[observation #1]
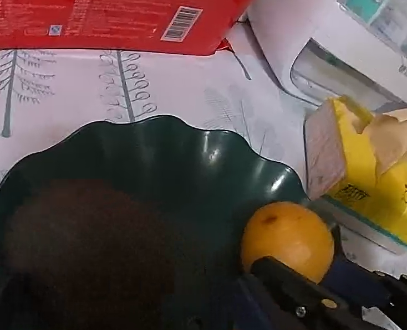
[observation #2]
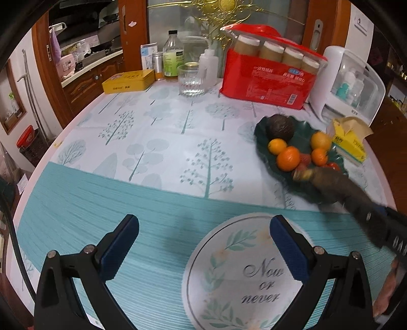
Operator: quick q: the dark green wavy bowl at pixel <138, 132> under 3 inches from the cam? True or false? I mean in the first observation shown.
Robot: false
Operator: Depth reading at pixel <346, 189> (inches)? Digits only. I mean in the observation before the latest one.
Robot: 9.6
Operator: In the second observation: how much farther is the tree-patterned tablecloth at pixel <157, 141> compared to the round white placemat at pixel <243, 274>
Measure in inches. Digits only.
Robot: 5.2
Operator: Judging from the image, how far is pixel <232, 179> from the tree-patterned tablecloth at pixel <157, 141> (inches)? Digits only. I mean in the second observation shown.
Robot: 6.3
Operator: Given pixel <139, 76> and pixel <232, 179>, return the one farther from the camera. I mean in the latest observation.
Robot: pixel <139, 76>
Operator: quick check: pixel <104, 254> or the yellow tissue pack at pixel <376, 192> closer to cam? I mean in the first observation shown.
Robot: pixel <104, 254>
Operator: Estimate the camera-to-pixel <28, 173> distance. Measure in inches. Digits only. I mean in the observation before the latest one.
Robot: 5.7
